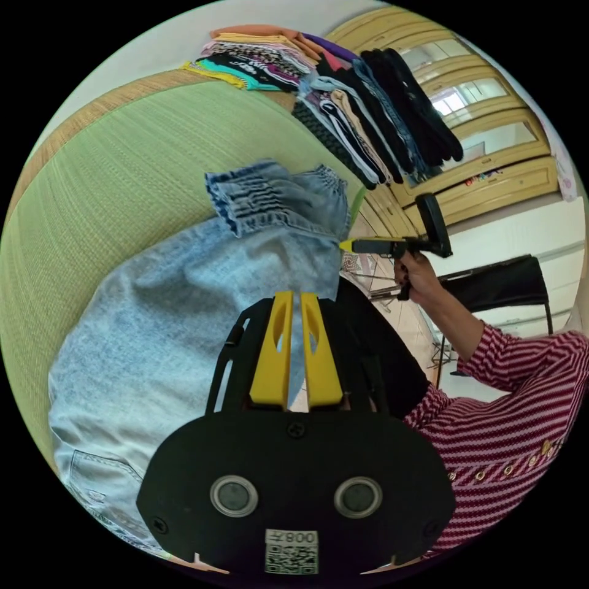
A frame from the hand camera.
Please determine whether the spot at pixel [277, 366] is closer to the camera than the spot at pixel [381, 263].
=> Yes
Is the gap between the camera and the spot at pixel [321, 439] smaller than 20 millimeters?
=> No
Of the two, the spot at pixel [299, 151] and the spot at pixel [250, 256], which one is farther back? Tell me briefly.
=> The spot at pixel [299, 151] is the more distant one.
